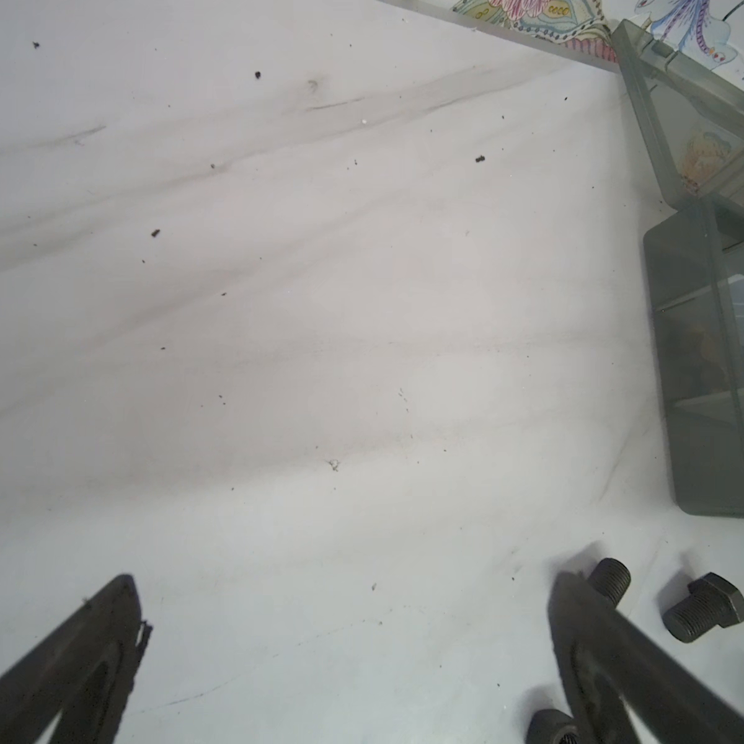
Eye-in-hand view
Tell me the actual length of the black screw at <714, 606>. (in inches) Estimated 1.7 inches.
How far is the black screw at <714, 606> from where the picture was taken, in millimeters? Estimated at 226 millimeters.
